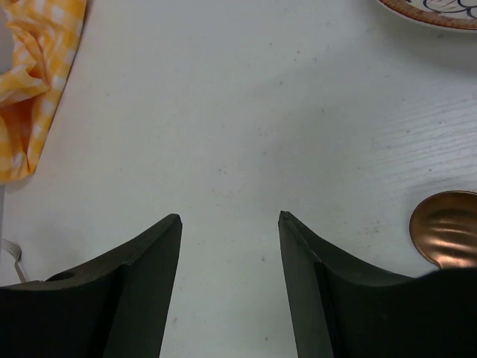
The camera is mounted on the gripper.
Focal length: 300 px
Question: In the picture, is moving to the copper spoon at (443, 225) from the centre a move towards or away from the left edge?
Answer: away from

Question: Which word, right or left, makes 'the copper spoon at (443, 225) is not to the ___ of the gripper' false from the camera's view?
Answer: right

